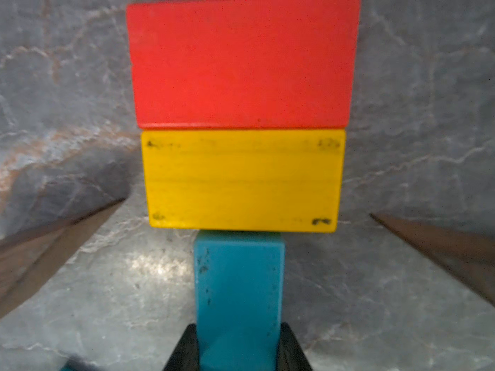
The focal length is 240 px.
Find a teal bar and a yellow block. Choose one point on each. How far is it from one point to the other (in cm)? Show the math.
Teal bar: at (237, 278), depth ≈ 7.5 cm
Yellow block: at (242, 179), depth ≈ 7.0 cm
Offset across the image ≈ 2.9 cm
Depth offset = 7.5 - 7.0 = 0.5 cm
Total distance = sqrt(offset across the image^2 + depth offset^2) = sqrt(2.9^2 + 0.5^2) = 2.9 cm
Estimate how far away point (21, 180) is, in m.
0.092
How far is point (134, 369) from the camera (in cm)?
11.0
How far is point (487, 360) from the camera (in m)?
0.095
